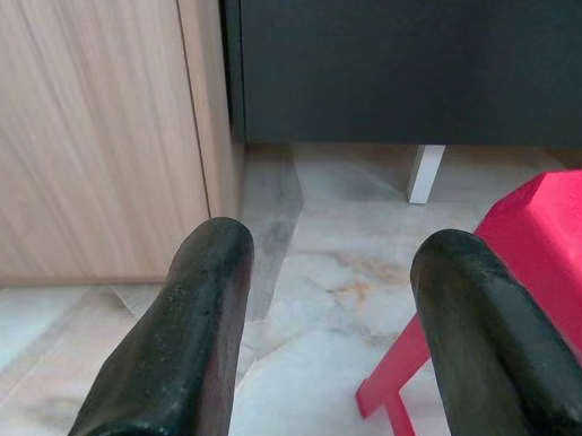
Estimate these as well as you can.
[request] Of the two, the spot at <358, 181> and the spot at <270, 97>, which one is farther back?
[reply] The spot at <358, 181>
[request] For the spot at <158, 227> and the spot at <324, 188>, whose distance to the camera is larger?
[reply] The spot at <324, 188>
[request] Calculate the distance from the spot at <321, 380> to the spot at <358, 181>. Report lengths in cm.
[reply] 48.0 cm
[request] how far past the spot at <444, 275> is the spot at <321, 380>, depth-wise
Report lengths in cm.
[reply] 59.9 cm
